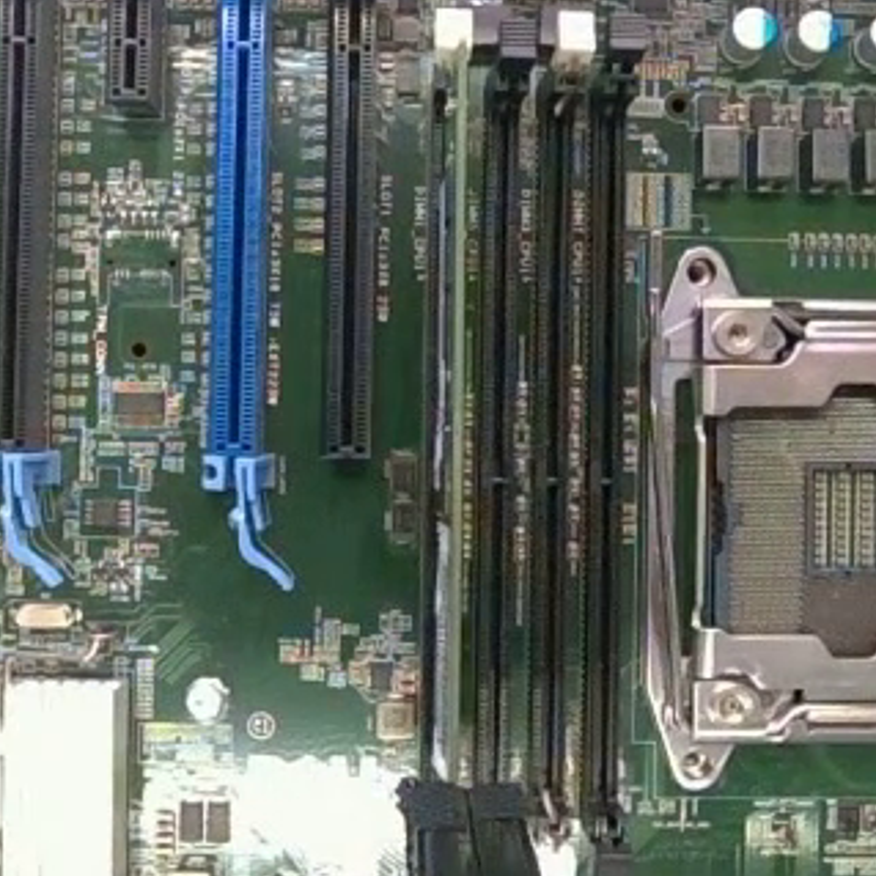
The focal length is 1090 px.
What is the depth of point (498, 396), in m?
0.207
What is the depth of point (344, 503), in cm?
20.7
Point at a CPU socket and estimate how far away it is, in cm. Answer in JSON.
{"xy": [852, 517], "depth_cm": 20.7}
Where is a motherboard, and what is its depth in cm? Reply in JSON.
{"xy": [199, 654], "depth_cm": 20.5}
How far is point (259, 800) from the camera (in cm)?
20.5
